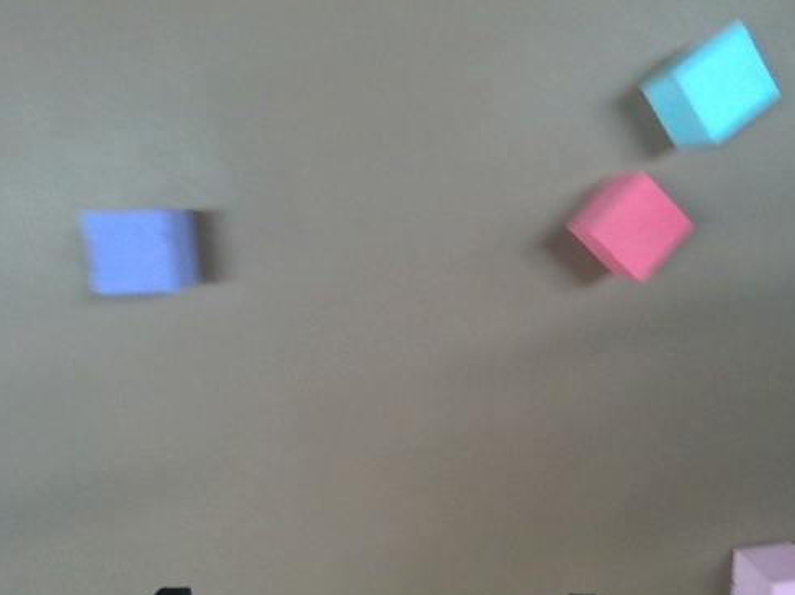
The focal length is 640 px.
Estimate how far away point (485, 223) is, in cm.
53.7
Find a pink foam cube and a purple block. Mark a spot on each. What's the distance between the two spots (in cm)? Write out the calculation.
Pink foam cube: at (632, 224), depth: about 48.8 cm
Purple block: at (141, 249), depth: about 46.3 cm
Gap in the image plane: about 36.9 cm
Depth gap = 48.8 - 46.3 = 2.5 cm
Distance = sqrt(gap in the image plane^2 + depth gap^2) = sqrt(36.9^2 + 2.5^2) = 37.0 cm
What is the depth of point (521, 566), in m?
0.63
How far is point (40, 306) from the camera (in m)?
0.53
